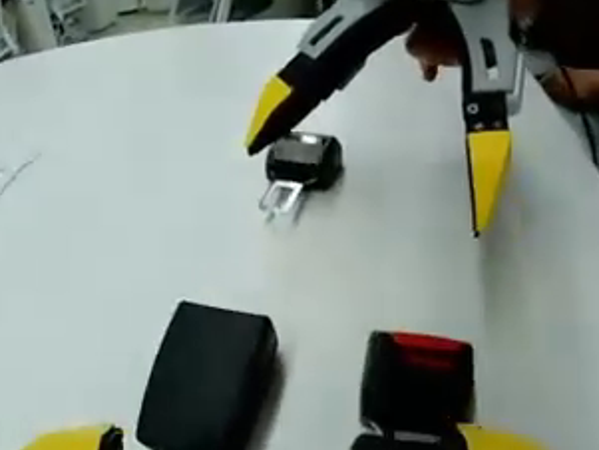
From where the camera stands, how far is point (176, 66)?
529 millimetres

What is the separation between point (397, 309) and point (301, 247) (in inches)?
2.88

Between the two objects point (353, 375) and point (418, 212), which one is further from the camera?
point (418, 212)

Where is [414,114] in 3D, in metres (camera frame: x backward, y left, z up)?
(-0.388, -0.113, 0.107)

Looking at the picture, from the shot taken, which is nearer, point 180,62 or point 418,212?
point 418,212

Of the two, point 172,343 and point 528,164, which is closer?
point 172,343

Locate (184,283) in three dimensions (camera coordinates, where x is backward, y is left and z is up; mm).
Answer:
(-248, 70, -36)

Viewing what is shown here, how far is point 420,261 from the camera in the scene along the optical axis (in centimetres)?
25.2

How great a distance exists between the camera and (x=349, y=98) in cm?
41.9

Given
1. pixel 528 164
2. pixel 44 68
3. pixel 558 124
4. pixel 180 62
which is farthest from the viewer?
pixel 44 68

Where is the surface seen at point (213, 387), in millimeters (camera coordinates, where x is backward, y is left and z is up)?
(-169, 36, -70)

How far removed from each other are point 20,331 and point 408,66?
19.16 inches

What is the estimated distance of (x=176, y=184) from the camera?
0.325m

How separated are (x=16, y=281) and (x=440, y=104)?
413 mm

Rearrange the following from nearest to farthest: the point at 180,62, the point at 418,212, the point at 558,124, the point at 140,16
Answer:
the point at 418,212 < the point at 558,124 < the point at 180,62 < the point at 140,16

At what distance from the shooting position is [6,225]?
30.0 centimetres

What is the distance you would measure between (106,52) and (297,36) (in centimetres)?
33.5

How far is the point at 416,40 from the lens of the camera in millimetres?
249

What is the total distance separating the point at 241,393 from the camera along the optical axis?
169 millimetres

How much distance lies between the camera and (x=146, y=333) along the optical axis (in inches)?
8.72

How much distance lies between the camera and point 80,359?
208 mm

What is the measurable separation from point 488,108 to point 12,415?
0.303 meters

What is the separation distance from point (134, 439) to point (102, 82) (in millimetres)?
502
